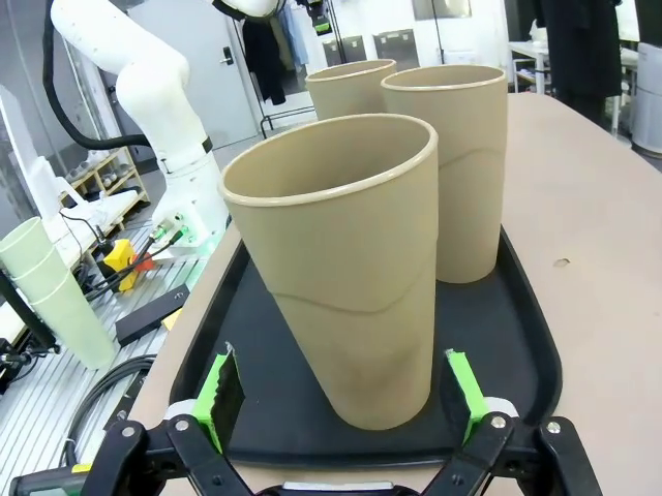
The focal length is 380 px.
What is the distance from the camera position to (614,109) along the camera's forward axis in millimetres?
2007

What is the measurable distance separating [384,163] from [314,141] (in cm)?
3.5

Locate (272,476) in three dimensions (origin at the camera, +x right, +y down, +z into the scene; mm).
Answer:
(-38, 130, 194)

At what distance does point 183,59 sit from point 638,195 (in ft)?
2.527

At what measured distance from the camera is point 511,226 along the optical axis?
335mm

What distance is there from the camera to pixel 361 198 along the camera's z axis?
0.350 ft

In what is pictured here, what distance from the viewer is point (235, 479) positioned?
7.1cm

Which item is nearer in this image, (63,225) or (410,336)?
(410,336)

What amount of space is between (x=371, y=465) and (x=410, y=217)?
0.452 feet

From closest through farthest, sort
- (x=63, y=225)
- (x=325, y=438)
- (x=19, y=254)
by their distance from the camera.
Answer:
(x=325, y=438)
(x=19, y=254)
(x=63, y=225)

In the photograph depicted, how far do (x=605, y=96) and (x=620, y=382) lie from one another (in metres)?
2.001

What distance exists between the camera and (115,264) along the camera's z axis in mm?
639

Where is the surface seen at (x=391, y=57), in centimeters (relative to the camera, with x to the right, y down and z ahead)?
(56.3, -205.0, 344.1)

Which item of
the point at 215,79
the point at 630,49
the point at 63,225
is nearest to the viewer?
the point at 63,225

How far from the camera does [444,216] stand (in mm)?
252

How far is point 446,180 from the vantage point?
23.2 centimetres

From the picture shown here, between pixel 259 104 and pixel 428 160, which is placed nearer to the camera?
pixel 428 160

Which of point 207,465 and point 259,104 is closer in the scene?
point 207,465

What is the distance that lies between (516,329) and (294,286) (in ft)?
0.585

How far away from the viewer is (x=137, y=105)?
532mm

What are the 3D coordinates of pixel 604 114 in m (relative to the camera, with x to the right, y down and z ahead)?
(1.497, -0.802, 1.608)

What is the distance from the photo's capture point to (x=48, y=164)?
815 mm

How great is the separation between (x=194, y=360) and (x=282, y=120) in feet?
13.063
